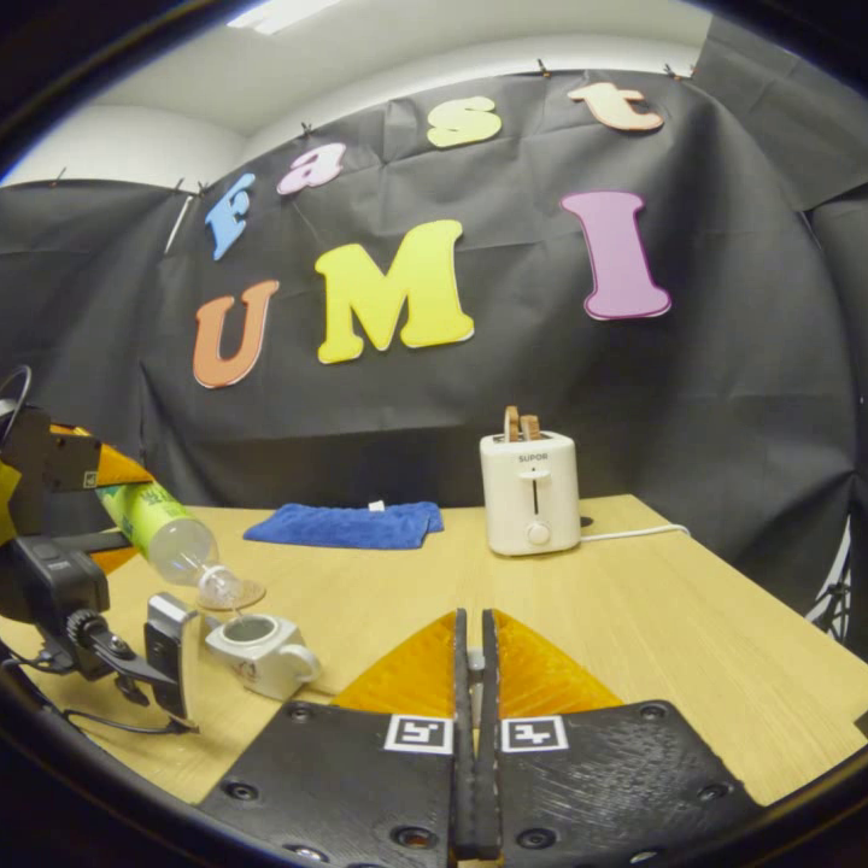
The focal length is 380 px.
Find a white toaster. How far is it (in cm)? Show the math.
Location: (531, 492)
Endpoints: (484, 496), (577, 489)
Apparent span = sqrt((577 - 484)^2 + (496 - 489)^2) = 93 px
Real span: about 11.9 cm
Depth = focal length * real span / apparent span = 380 * 11.9 / 93 = 48.6 cm
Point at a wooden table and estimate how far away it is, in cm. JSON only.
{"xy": [728, 651], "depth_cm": 19.8}
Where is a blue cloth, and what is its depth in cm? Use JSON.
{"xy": [346, 525], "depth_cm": 62.2}
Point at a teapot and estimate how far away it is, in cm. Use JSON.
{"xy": [261, 645], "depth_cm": 18.4}
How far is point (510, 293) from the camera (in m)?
0.667
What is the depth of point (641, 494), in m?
0.678
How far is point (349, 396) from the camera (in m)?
0.764
